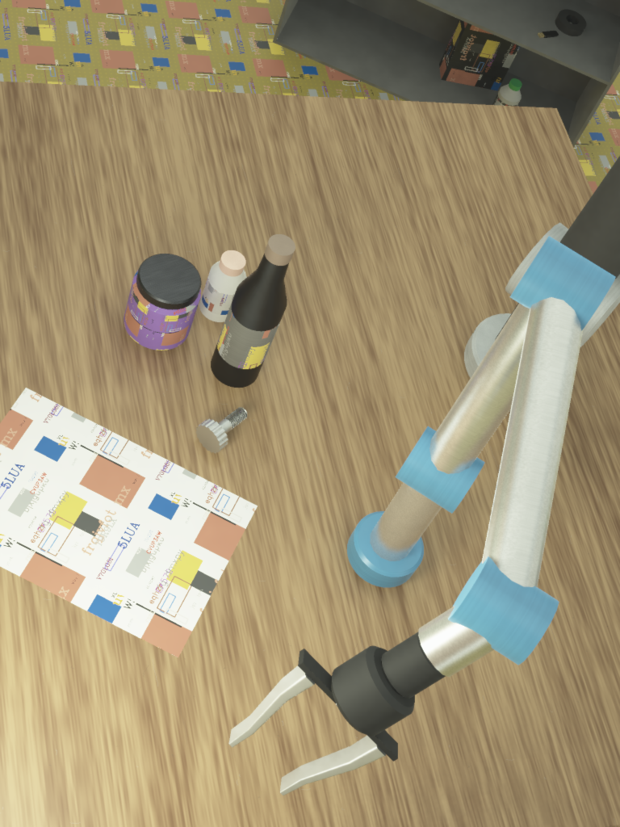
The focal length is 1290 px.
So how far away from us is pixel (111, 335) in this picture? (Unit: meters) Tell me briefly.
1.54 metres, roughly.
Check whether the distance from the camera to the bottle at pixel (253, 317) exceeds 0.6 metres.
yes
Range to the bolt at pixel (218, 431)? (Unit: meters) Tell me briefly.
1.47 metres from the camera.
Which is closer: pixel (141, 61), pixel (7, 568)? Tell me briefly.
It looks like pixel (7, 568) is nearer.
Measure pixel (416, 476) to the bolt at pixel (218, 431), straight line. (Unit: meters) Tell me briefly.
Around 0.27 metres, point to point.
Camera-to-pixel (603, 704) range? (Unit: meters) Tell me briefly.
1.45 metres or so.
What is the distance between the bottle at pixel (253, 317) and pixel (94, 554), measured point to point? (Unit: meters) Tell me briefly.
Around 0.31 metres.
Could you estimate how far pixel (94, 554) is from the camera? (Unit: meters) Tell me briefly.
I'd estimate 1.38 metres.
